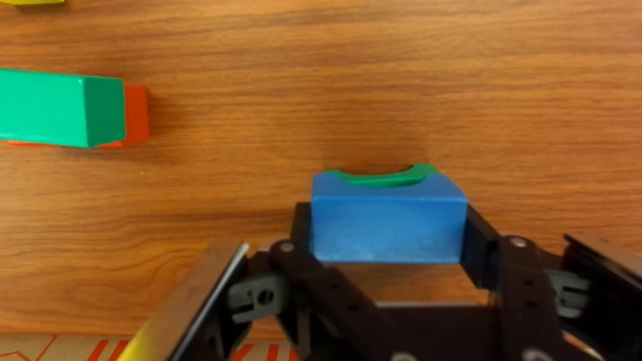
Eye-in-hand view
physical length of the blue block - 63 millimetres
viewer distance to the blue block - 150 millimetres
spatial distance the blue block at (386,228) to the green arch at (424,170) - 53 millimetres
